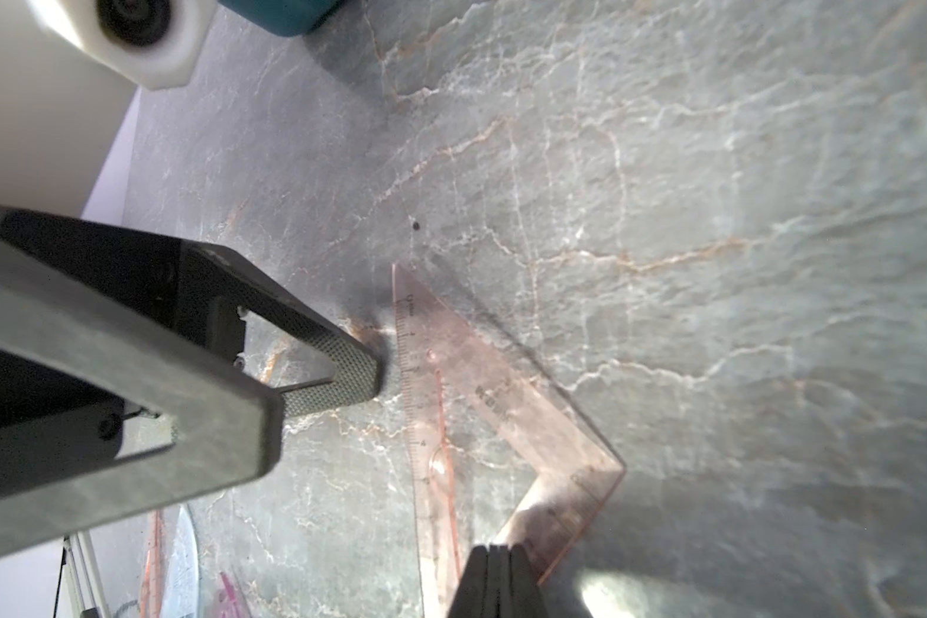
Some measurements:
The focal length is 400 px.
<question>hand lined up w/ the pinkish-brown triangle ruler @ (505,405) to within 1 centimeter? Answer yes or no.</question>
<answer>No.</answer>
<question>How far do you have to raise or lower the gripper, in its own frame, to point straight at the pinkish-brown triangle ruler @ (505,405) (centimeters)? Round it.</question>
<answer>3 centimeters up.</answer>
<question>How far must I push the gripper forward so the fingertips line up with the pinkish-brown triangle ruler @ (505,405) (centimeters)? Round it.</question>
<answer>3 centimeters.</answer>
